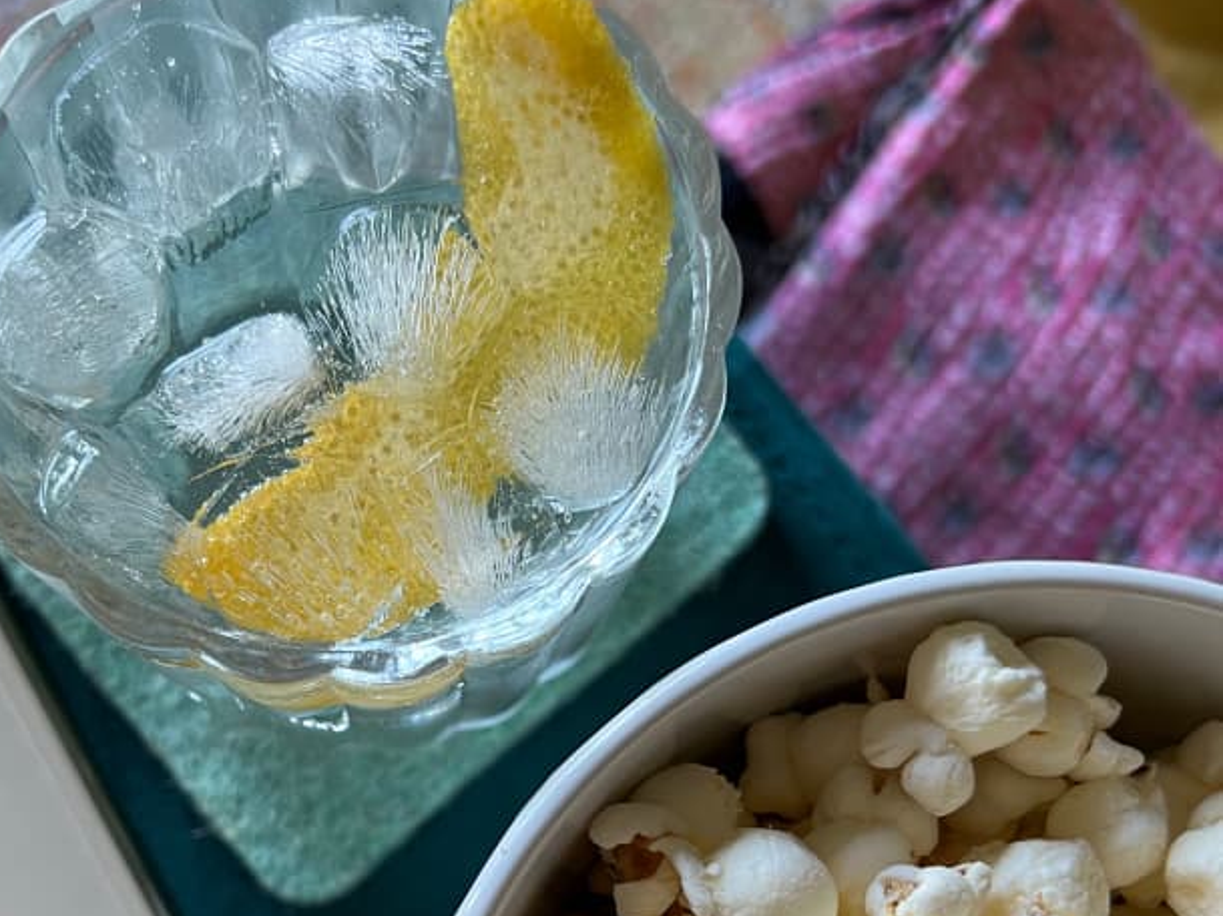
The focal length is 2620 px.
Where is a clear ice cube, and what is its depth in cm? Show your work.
Location: (169, 131)
Edges: (99, 53), (248, 219)
Apparent span = √((248 − 99)² + (219 − 53)²) = 223 px
True span ≈ 2.8 cm
Depth = focal length × true span ÷ apparent span = 2620 × 2.8 ÷ 223 = 32.9 cm
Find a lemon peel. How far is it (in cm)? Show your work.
Location: (531, 296)
Edges: (290, 639), (615, 49)
Apparent span = √((615 − 290)² + (639 − 49)²) = 674 px
True span ≈ 7.9 cm
Depth = focal length × true span ÷ apparent span = 2620 × 7.9 ÷ 674 = 30.7 cm
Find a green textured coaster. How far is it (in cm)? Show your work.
Location: (366, 774)
Edges: (161, 756), (752, 539)
Apparent span = √((752 − 161)² + (756 − 539)²) = 630 px
True span ≈ 8.2 cm
Depth = focal length × true span ÷ apparent span = 2620 × 8.2 ÷ 630 = 34.1 cm
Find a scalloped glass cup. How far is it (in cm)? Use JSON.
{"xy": [223, 230], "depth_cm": 33.3}
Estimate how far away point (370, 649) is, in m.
0.304
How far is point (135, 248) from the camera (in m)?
0.325
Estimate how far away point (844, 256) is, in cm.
36.5
